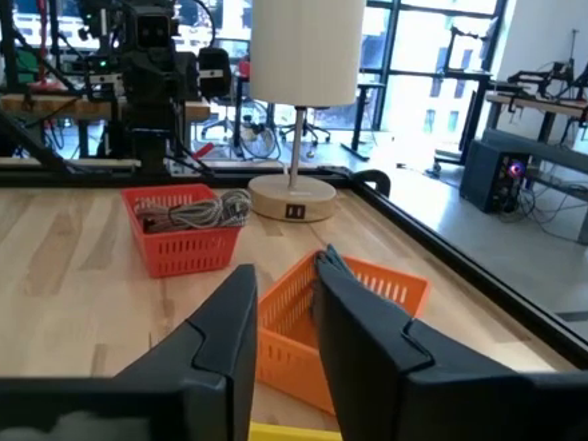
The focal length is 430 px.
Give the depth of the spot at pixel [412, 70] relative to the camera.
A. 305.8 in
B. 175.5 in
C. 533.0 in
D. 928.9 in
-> B
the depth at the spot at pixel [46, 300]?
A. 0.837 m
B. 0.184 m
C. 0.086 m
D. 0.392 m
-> D
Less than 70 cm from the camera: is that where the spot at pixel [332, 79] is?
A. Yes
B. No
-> A
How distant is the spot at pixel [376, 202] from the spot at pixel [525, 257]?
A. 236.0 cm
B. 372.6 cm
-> A
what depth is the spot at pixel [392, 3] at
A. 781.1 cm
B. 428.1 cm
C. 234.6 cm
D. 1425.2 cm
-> B
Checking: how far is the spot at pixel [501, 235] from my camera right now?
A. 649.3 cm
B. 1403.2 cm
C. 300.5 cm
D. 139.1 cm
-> C
